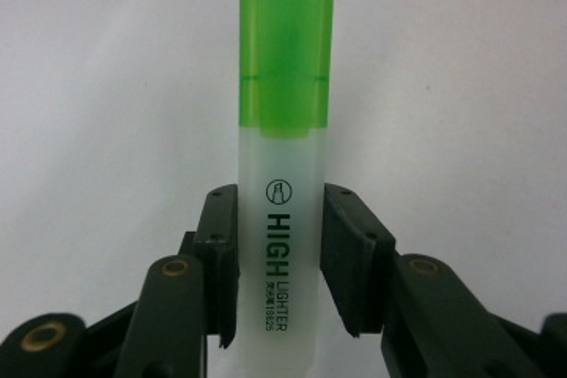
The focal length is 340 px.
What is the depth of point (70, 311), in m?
0.156
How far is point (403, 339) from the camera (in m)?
0.066
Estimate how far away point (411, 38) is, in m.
0.157
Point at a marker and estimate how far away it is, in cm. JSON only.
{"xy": [285, 25], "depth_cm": 7.6}
